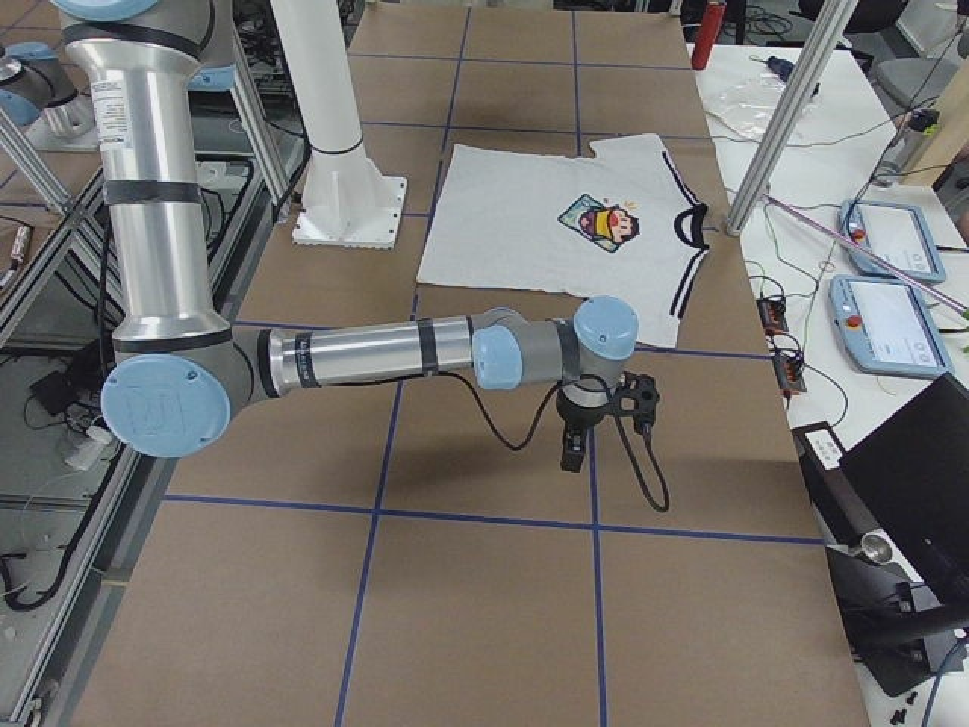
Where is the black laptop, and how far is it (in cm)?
(909, 476), 87.7 cm
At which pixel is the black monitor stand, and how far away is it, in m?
(903, 629), 0.878 m
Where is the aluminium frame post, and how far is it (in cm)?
(828, 26), 101.6 cm
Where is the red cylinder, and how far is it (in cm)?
(712, 23), 197.8 cm
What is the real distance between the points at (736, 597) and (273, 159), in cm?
135.4
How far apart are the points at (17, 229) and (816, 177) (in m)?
2.283
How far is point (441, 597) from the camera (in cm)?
93.9
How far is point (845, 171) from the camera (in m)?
1.765
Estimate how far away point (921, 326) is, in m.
1.379
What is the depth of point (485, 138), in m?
1.678
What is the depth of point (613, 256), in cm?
139.3
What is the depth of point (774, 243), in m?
1.570
